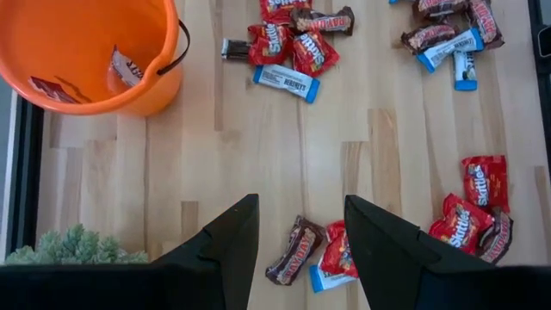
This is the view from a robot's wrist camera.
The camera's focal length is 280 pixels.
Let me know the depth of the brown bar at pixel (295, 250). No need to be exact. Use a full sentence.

The range from the camera to the brown bar at pixel (295, 250) is 36cm.

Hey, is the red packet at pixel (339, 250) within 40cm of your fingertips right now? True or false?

True.

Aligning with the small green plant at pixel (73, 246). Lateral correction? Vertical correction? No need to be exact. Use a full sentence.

Depth aside, aligning with the small green plant at pixel (73, 246) needs a move of 22cm left and 13cm down.

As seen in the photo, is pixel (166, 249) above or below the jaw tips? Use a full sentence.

In the photo, pixel (166, 249) is below the jaw tips.

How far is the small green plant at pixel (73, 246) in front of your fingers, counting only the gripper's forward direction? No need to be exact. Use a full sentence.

To be level with the small green plant at pixel (73, 246), the gripper must still advance 14cm.

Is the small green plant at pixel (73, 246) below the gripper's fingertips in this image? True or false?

True.

